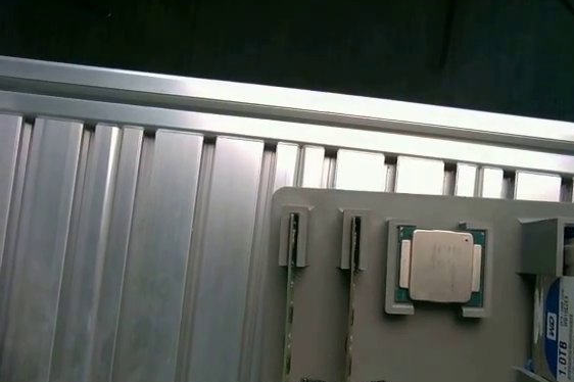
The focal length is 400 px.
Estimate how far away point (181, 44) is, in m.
1.112
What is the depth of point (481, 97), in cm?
114.3
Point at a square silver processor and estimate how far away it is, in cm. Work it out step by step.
Location: (441, 253)
Edges: (439, 302), (442, 231)
Size in the image = sqrt((442 - 439)^2 + (302 - 231)^2) = 71 px
Actual size ≈ 4.2 cm
Depth = focal length * actual size / size in the image = 400 * 4.2 / 71 = 23.7 cm
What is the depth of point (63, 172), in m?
0.258
